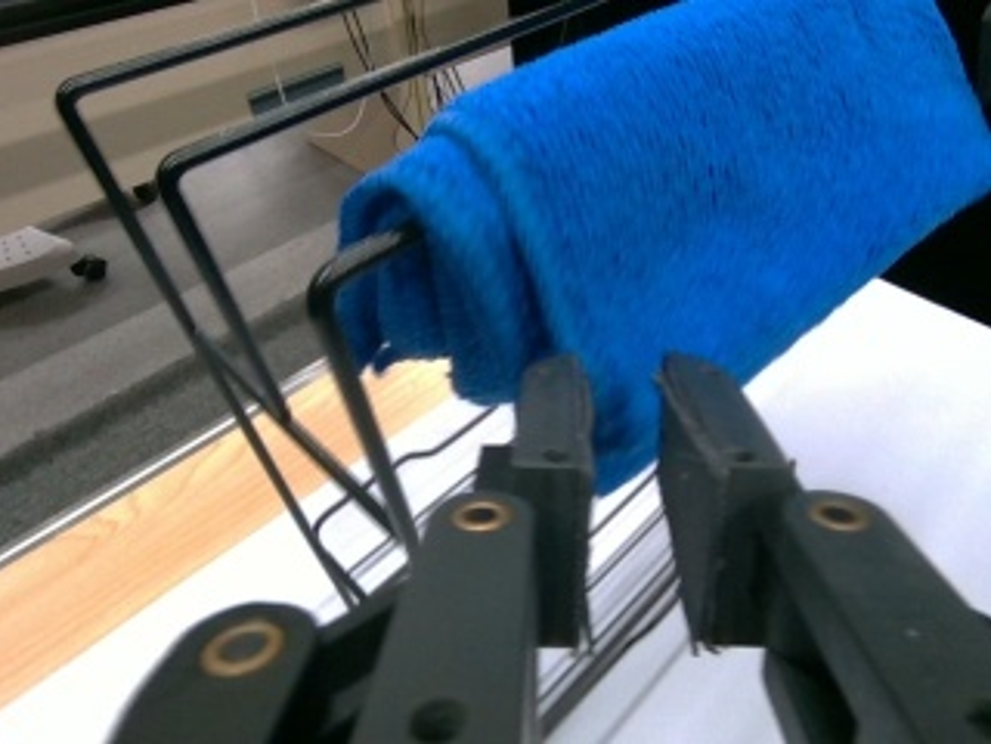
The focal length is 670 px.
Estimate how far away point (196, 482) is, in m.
0.413
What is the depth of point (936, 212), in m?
0.156
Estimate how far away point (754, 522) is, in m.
0.075
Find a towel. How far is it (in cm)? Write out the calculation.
Location: (667, 190)
Endpoints: (547, 56), (781, 353)
Apparent span = √((781 − 547)² + (353 − 56)²) = 378 px
Actual span ≈ 7.7 cm
Distance = focal length × actual span / apparent span = 670 × 7.7 / 378 = 13.6 cm
